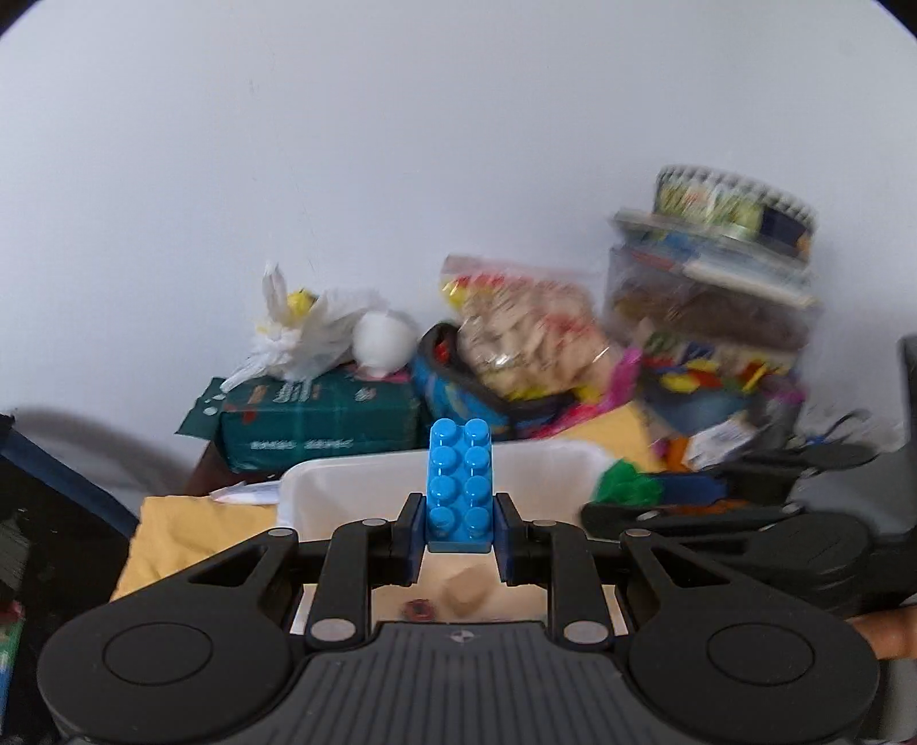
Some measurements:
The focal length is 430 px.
To grasp the long blue eight-stud plastic brick, the gripper must open about 2.2 cm.
In this image, the depth of the white plastic bin is roughly 38.7 cm.
As for the long blue eight-stud plastic brick and the yellow cloth @ (179, 531), the farther away is the yellow cloth.
